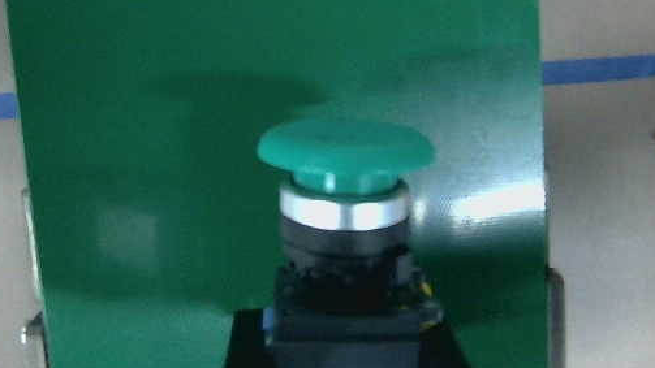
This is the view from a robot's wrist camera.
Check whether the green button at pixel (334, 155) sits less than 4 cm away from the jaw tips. no
